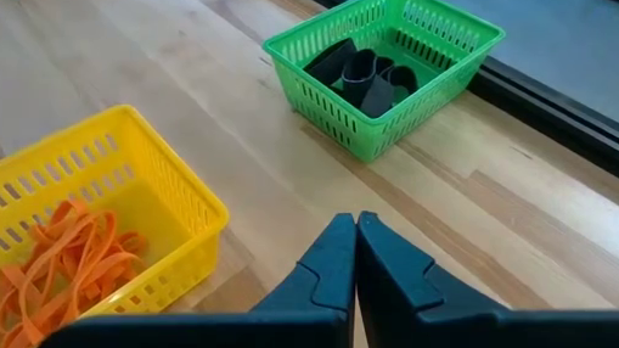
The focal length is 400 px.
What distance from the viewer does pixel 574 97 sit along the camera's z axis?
1.584 metres

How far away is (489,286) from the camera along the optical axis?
0.228 m

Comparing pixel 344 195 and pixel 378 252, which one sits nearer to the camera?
pixel 378 252

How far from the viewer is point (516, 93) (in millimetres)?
304

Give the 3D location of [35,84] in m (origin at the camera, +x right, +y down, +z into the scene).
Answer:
(-0.234, -0.077, 0.340)

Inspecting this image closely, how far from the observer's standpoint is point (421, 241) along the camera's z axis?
0.246 meters

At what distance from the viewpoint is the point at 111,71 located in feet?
1.153

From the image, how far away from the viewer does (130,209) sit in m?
0.256

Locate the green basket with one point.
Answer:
(393, 59)

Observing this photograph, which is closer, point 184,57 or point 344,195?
point 344,195

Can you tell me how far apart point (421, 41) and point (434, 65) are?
24 millimetres

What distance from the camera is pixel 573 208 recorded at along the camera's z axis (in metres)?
0.261

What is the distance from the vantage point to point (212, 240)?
19.9 centimetres

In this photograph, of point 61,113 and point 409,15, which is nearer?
point 61,113

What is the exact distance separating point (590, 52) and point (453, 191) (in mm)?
2012

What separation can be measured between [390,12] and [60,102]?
0.292 meters

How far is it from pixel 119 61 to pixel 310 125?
0.192 metres

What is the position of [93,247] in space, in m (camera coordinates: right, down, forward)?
(-0.117, 0.040, 0.217)
